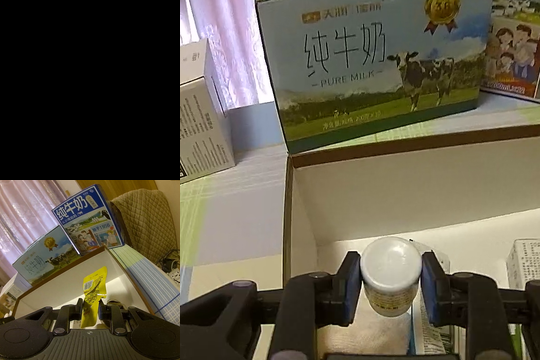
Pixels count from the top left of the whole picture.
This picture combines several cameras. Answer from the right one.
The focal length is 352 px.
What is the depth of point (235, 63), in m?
1.246
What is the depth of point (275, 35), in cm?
32.1
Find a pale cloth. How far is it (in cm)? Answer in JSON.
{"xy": [364, 334], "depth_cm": 21.8}
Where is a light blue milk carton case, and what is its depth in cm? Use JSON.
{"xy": [379, 60], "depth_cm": 38.4}
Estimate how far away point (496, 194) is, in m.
0.327
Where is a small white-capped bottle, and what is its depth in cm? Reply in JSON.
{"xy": [390, 268], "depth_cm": 12.6}
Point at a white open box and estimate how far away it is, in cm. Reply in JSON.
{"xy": [448, 177], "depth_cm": 29.9}
